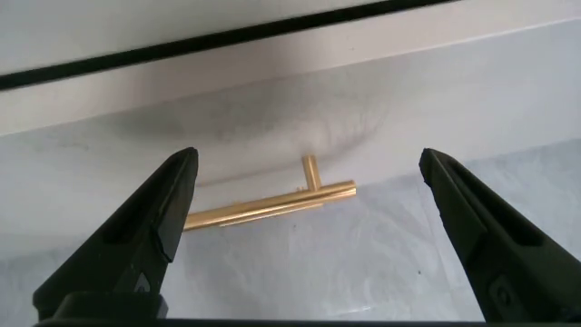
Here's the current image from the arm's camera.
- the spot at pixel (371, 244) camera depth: 63 centimeters
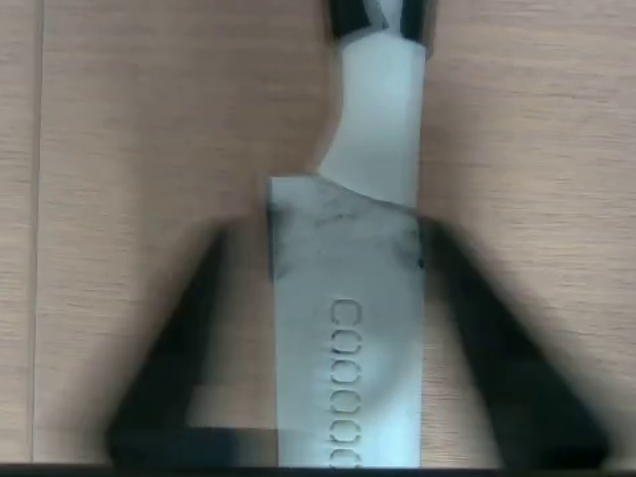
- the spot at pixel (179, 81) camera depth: 13 centimeters
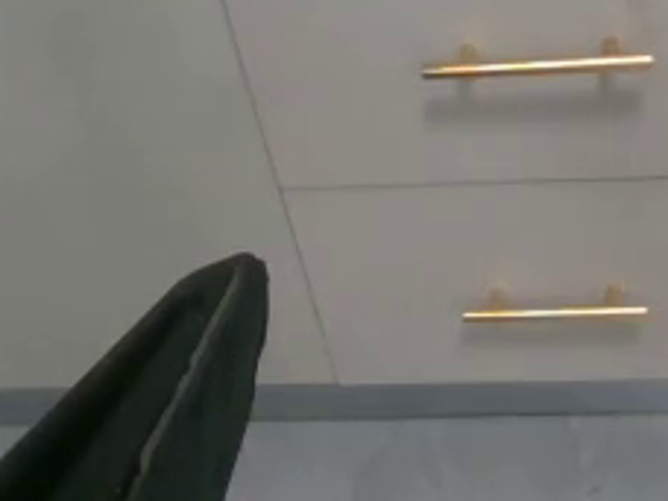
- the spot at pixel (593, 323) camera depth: 77 centimeters
